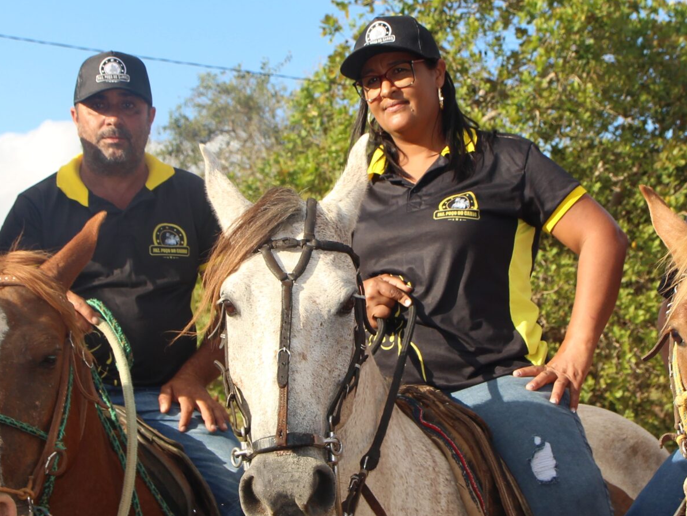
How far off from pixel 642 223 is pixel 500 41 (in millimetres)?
2590

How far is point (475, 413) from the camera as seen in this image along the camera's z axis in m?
3.79

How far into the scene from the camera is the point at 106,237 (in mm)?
4545

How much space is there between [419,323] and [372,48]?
112 centimetres

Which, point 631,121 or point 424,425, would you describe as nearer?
point 424,425

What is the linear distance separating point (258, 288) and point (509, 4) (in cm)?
935

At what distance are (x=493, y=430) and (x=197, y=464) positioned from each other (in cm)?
115

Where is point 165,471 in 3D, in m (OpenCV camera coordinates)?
(-0.64, 0.77, 3.75)

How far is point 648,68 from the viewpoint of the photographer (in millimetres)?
11808

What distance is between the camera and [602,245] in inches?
157

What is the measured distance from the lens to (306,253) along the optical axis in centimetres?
293

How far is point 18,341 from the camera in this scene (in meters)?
3.06

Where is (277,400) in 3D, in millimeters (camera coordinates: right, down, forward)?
(-173, 377, 2746)

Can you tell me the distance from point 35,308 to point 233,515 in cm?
118

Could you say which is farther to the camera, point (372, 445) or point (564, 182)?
point (564, 182)

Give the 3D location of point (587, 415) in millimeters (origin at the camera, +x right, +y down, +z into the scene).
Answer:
(1418, 909, 5907)

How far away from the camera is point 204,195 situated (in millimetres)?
4829

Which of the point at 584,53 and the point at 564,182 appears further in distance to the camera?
the point at 584,53

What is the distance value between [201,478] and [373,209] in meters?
1.27

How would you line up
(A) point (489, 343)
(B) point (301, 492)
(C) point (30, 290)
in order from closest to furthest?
1. (B) point (301, 492)
2. (C) point (30, 290)
3. (A) point (489, 343)

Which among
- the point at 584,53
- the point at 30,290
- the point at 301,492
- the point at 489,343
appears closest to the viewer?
the point at 301,492

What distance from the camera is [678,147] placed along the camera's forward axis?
441 inches

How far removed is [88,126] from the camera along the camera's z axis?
464cm
